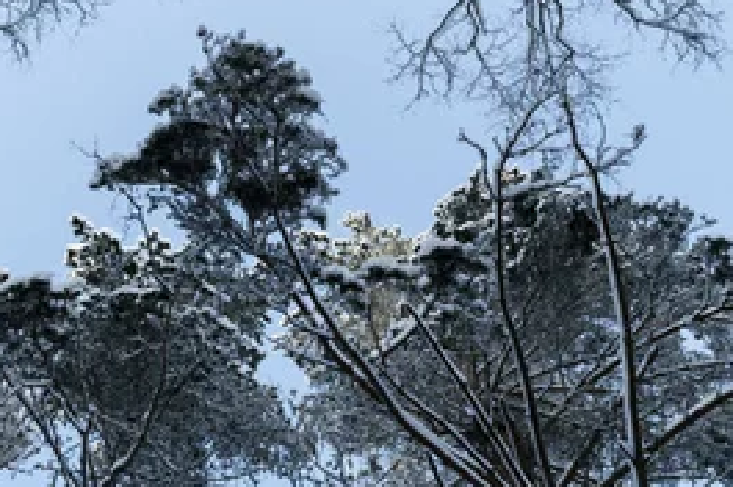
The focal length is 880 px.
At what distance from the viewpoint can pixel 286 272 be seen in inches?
101

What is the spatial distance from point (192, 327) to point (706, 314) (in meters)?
4.28

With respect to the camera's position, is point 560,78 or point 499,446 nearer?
point 499,446

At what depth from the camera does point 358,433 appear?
8.10 metres

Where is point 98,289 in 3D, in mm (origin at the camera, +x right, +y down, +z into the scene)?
(-2356, 383, 7755)

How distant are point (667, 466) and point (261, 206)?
19.9 feet

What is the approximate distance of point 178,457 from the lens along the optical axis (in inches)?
309

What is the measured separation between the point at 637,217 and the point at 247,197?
4978 millimetres

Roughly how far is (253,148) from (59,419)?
4793 mm

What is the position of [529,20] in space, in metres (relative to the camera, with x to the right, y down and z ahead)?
(0.88, -1.21, 4.71)

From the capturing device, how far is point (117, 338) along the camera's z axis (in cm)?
751

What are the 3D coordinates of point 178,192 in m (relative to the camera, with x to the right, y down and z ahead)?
(-0.93, -0.26, 4.32)

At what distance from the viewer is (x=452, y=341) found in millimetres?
6766

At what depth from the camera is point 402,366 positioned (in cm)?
718

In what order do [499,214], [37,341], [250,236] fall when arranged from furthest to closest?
[37,341], [250,236], [499,214]

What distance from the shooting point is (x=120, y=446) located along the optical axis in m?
6.84

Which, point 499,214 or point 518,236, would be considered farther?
point 518,236

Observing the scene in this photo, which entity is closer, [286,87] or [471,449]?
[471,449]

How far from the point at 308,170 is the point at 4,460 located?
4759 millimetres

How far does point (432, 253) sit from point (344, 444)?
2.43 m

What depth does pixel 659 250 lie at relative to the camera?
23.4 ft

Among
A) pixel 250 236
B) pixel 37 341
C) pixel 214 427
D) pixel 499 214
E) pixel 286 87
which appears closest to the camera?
pixel 499 214

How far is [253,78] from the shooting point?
413 cm
